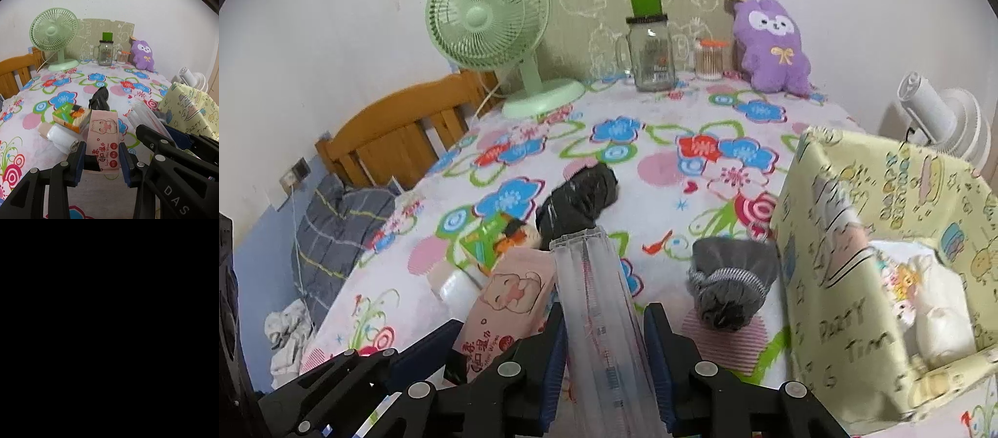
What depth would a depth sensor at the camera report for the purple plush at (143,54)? about 51.6 centimetres
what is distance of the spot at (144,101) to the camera about 30.2 centimetres
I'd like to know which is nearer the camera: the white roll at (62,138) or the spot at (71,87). the white roll at (62,138)
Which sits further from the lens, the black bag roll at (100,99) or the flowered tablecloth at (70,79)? the flowered tablecloth
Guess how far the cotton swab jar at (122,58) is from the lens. about 56.2 centimetres
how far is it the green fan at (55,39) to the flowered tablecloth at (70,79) about 19.9 centimetres
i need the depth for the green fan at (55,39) about 31.0 centimetres
